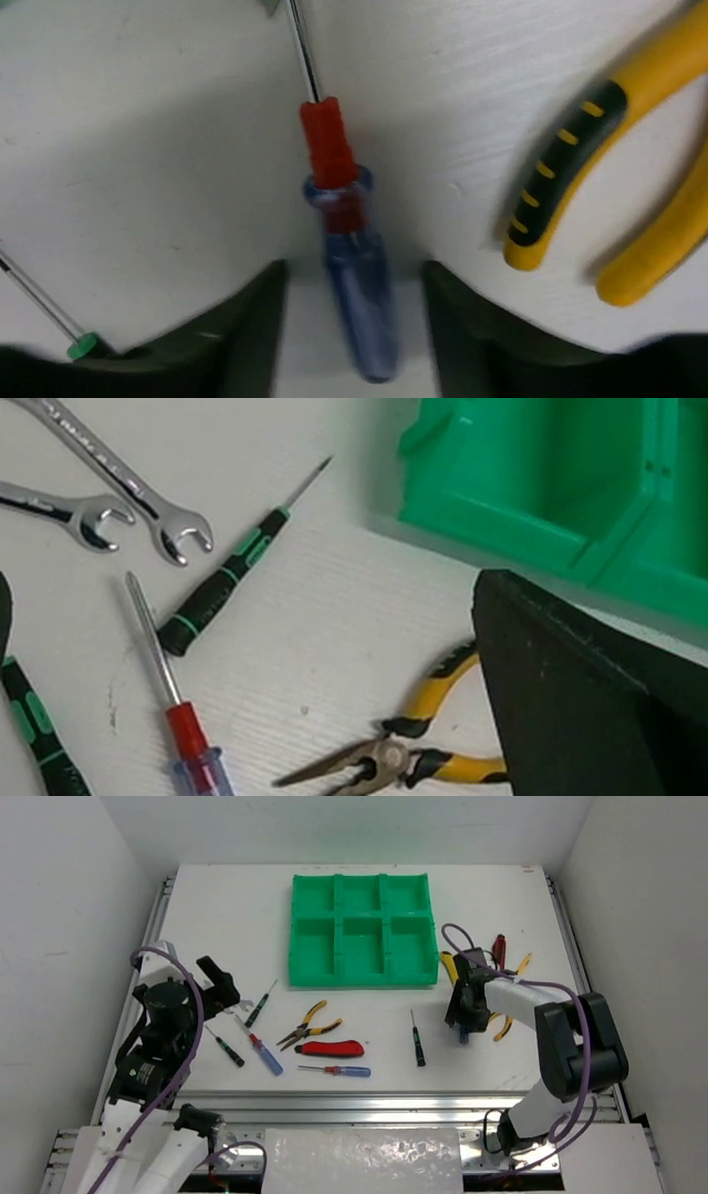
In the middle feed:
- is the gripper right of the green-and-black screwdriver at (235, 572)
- yes
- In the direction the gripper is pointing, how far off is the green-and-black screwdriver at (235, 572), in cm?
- Ignoring sideways offset, the green-and-black screwdriver at (235, 572) is ahead of the fingertips along the tool axis by 13.9 cm.
